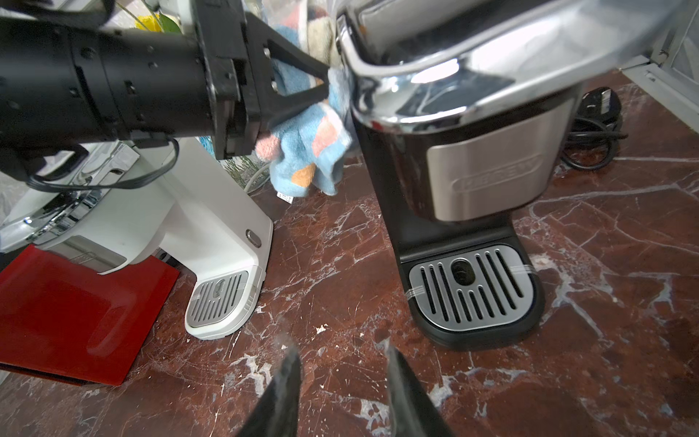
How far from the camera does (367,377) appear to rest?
0.242m

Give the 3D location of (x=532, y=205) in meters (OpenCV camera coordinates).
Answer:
(0.220, -0.016, 0.283)

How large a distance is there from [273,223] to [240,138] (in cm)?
29.2

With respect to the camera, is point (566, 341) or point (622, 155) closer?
point (566, 341)

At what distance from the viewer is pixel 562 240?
0.248 meters

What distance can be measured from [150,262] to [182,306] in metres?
0.097

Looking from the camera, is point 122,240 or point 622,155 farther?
point 622,155

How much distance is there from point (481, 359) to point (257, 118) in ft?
0.838

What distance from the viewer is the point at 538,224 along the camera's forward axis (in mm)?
267

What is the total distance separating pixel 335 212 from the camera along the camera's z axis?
1.340ft

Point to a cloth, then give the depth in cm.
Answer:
[313, 148], 17.1 cm

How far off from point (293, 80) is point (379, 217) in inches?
8.65

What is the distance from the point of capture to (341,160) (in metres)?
0.169

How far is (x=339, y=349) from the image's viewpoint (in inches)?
10.63

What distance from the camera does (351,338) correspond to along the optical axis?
271 millimetres

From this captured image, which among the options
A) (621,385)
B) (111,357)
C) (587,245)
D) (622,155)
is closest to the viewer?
(621,385)

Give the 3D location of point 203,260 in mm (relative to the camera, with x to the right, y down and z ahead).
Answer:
(-214, 57, 381)

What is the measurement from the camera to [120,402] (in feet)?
1.132
